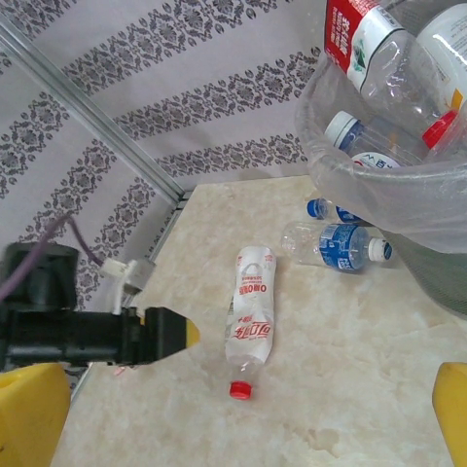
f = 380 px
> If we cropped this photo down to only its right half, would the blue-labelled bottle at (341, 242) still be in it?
yes
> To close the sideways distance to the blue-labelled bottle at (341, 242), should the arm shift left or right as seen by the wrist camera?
right
